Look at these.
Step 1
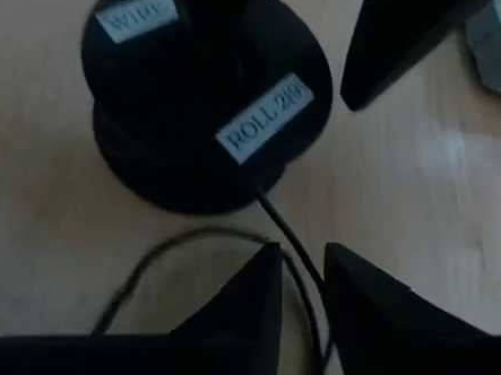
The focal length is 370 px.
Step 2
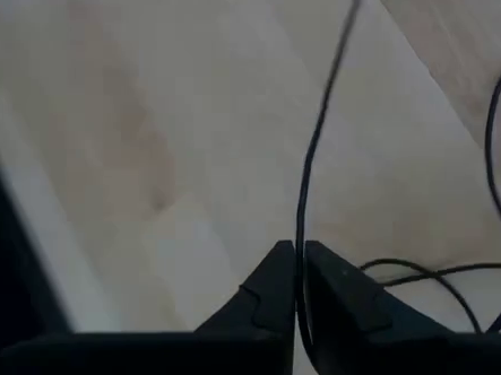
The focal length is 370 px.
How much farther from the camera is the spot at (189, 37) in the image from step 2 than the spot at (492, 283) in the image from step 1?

5.6 centimetres

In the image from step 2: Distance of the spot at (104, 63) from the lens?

approx. 21.9 centimetres

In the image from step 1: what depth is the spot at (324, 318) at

approx. 11.8 centimetres

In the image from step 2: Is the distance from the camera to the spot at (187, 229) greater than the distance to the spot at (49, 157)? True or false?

false

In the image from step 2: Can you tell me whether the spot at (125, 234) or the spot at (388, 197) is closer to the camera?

the spot at (388, 197)

